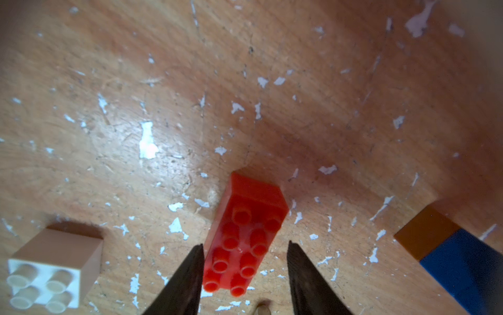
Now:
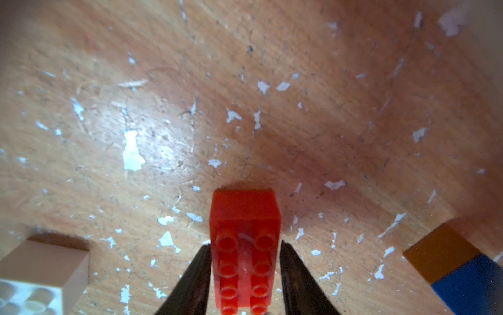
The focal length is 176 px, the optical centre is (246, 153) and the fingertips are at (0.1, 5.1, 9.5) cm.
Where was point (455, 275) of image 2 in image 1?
[439, 249]
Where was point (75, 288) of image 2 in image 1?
[89, 276]
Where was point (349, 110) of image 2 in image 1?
[336, 101]
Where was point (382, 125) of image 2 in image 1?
[366, 114]
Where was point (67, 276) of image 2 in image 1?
[85, 260]
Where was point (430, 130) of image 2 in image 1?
[407, 118]
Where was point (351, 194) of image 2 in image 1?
[343, 178]
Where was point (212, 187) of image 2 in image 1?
[218, 173]
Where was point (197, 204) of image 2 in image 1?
[205, 190]
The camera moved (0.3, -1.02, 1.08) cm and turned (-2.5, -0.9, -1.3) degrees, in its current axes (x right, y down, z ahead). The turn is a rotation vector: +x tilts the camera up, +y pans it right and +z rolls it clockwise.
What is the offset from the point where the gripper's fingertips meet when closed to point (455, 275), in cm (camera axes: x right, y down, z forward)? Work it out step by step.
In image 1: (439, 249)
Lens distortion: small
With the camera's turn undone = (439, 249) rotated by (2.5, 0.9, 1.3) degrees = (438, 245)
Shift in y = 245 - 275 = -30 px
Pixels from centre = 245 - 153 = 92 px
Depth = (focal length * move down - pixels from centre * move ahead) / shift = (176 * (-1.02) - 92 * 1.08) / (-30) = (-179.52 - 99.36) / (-30) = -278.88 / (-30) = 9.3 cm
Right of the camera: about 11.0 cm
Down from the camera: about 6.0 cm
From the fingertips = (right, down, depth) - fingertips = (11.0, 6.0, 9.3) - (0.1, 5.1, 9.5) = (10.9, 0.9, -0.2) cm
If I closed now, would that point be between the fingertips? no
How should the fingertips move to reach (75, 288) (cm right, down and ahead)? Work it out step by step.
In image 1: (89, 276)
Lens distortion: small
With the camera's turn undone = (89, 276) rotated by (2.5, 0.9, 1.3) degrees = (96, 260)
Shift in y = 260 - 288 = -28 px
Pixels from centre = 260 - 153 = 107 px
Depth = (focal length * move down - pixels from centre * move ahead) / shift = (176 * (-1.02) - 107 * 1.08) / (-28) = (-179.52 - 115.56) / (-28) = -295.08 / (-28) = 10.5 cm
Right of the camera: about -10.2 cm
Down from the camera: about 7.5 cm
From the fingertips = (right, down, depth) - fingertips = (-10.2, 7.5, 10.5) - (0.1, 5.1, 9.5) = (-10.3, 2.4, 1.0) cm
If I closed now, would that point be between the fingertips? no
